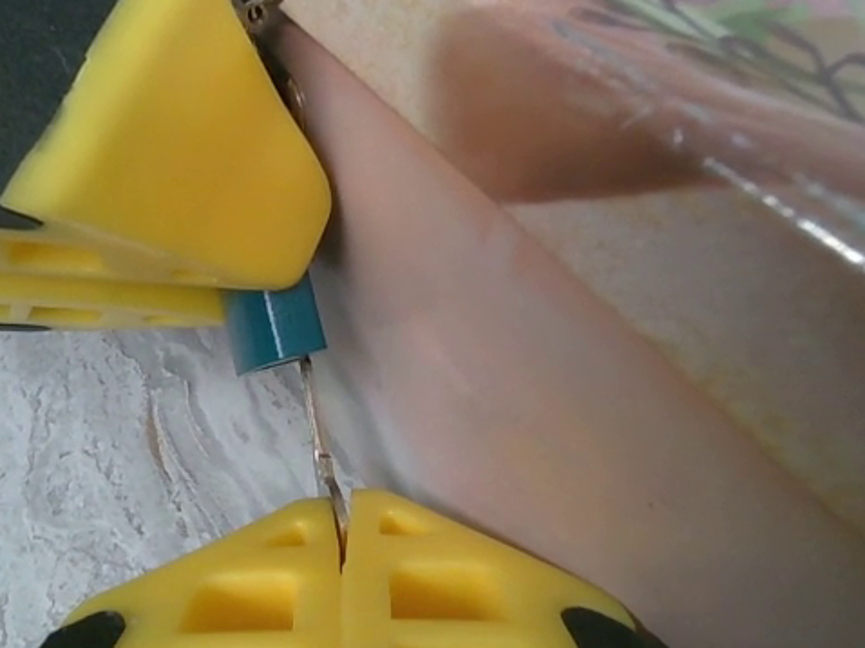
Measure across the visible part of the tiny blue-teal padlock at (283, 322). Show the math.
Physical size ≈ 1.3 cm
Edges: (230, 335), (318, 315)
Apparent size = √((318 − 230)² + (335 − 315)²) = 90 px
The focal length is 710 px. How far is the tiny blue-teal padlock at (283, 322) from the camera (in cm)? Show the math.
Depth = focal length × physical size / apparent size = 710 × 1.3 / 90 = 10.3 cm
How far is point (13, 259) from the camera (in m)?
0.07
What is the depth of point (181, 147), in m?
0.07
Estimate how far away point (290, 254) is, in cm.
9.0
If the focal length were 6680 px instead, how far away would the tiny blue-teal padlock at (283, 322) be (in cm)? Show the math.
Depth = focal length × physical size / apparent size = 6680 × 1.3 / 90 = 96.5 cm
